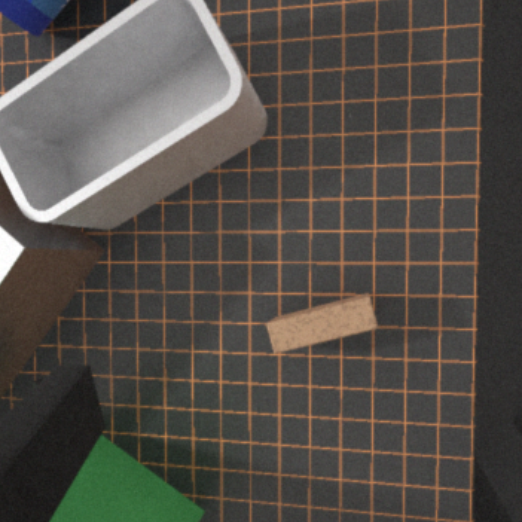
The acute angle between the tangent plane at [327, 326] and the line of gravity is 90 deg.
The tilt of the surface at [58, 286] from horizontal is 90 deg.
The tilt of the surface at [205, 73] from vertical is 90 deg.
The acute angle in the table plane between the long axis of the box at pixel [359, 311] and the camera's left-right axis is 16 deg.
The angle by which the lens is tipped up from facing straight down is 14 deg.
